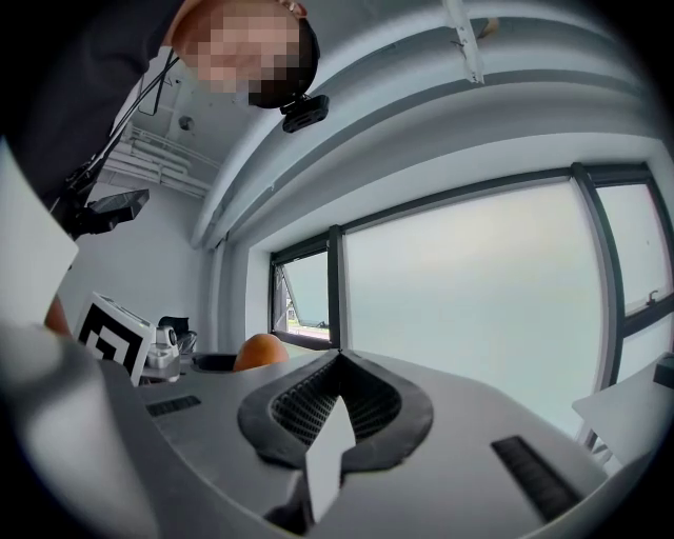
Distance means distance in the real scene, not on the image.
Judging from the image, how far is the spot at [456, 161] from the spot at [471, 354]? 912 millimeters
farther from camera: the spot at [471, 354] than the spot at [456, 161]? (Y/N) Y
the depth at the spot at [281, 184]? 999 millimeters
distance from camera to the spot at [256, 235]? 1396 millimeters
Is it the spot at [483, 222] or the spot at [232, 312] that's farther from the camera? The spot at [232, 312]
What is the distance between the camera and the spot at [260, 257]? 1552 millimeters
